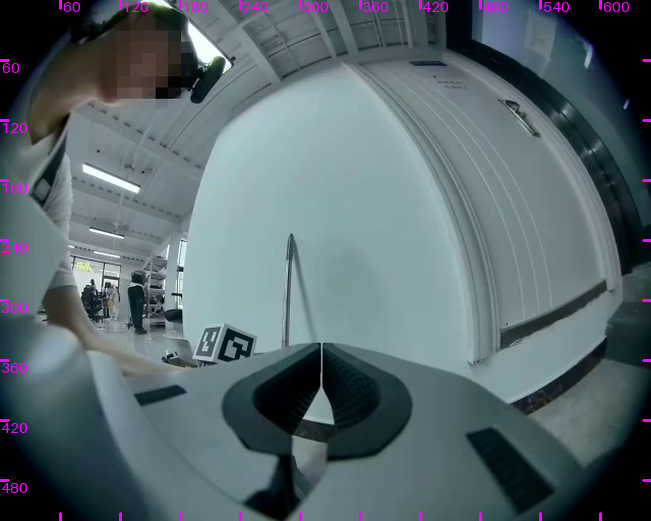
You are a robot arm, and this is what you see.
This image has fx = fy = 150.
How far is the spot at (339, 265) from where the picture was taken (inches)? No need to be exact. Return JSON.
{"estimate_in": 18}

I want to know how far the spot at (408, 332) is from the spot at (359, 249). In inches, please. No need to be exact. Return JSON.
{"estimate_in": 10}

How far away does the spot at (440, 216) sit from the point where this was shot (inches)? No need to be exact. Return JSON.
{"estimate_in": 15}

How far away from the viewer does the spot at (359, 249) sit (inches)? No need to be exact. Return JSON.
{"estimate_in": 17}

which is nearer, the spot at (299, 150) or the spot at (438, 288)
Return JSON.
{"estimate": "spot at (438, 288)"}

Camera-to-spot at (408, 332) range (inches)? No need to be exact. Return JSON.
{"estimate_in": 14}

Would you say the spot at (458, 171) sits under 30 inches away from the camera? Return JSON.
{"estimate": true}

